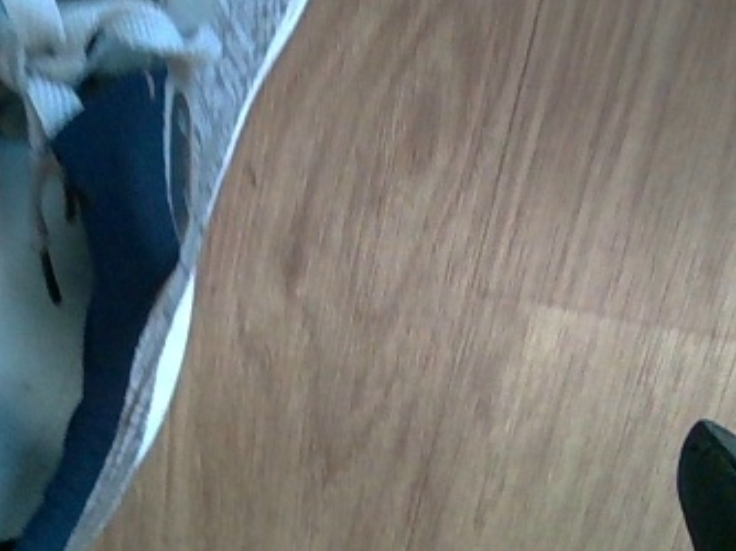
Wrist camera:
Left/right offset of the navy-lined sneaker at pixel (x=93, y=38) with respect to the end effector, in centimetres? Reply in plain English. Seen from the wrist camera, the navy-lined sneaker at pixel (x=93, y=38) is offset from the fingertips by 3.2 centimetres left.
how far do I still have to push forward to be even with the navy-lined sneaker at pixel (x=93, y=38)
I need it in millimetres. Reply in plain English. Looking down the gripper's axis, the fingertips are behind the navy-lined sneaker at pixel (x=93, y=38) by 62 millimetres.
